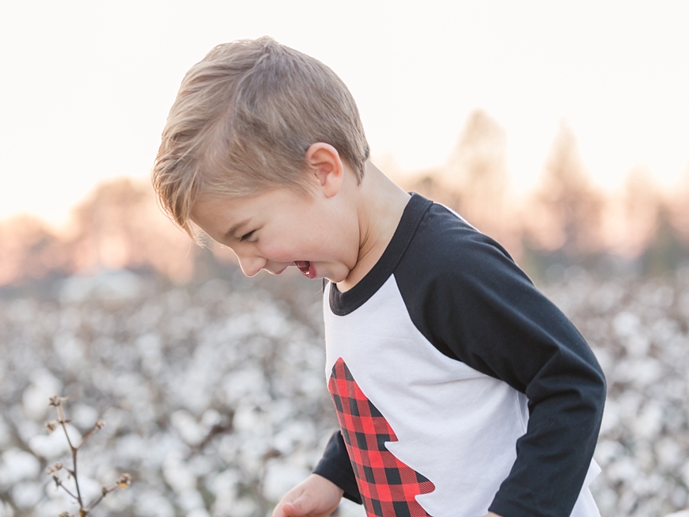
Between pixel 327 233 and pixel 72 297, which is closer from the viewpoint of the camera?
pixel 327 233

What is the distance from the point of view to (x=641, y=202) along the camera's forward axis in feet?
63.8

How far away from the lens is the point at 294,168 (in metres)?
1.00

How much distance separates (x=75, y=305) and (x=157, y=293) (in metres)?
1.10

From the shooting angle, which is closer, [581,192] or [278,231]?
[278,231]

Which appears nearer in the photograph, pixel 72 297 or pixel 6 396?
pixel 6 396

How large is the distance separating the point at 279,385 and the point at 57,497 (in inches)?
92.2

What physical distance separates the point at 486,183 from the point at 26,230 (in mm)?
14600

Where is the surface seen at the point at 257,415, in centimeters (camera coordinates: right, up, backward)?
(-35, -64, -282)

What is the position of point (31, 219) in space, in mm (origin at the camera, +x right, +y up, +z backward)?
(-9743, 1207, -21446)

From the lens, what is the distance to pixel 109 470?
298 cm

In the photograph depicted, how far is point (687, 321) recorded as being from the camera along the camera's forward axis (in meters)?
5.36

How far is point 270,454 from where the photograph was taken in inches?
87.2

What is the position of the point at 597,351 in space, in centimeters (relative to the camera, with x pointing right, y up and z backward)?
(159, -58, -438)

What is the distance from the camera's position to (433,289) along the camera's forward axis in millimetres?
971

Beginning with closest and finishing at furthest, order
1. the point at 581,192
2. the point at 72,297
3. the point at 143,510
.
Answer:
1. the point at 143,510
2. the point at 72,297
3. the point at 581,192

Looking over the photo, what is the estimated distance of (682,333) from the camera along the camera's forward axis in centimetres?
522

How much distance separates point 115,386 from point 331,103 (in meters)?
3.67

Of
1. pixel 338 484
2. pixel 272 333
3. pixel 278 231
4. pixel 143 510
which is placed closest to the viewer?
pixel 278 231

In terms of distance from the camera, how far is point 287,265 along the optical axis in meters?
1.08

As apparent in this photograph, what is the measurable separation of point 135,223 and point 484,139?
848 cm

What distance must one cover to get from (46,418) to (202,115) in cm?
321

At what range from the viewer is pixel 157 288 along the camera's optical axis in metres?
9.72
